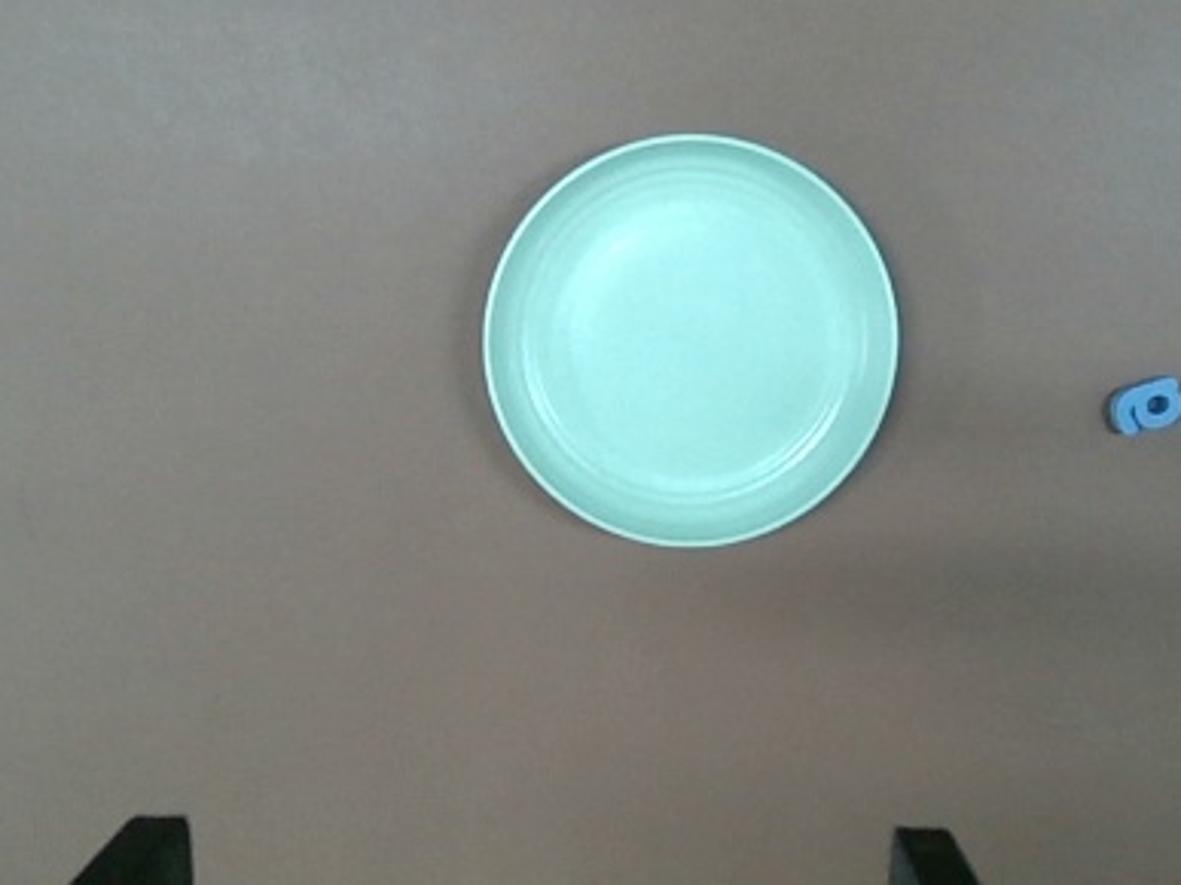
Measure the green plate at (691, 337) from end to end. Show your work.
True size ≈ 20.0 cm
Edges: (483, 341), (898, 341)
Size in pixels = 898 − 483 = 415 px
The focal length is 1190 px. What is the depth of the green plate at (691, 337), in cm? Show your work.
Distance from the camera = focal length × true size ÷ size in pixels = 1190 × 20.0 ÷ 415 = 57.3 cm
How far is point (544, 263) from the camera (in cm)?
58.0
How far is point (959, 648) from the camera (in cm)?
62.3
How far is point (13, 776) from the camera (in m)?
0.647
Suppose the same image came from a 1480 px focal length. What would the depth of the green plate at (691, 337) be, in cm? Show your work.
Distance from the camera = focal length × true size ÷ size in pixels = 1480 × 20.0 ÷ 415 = 71.3 cm
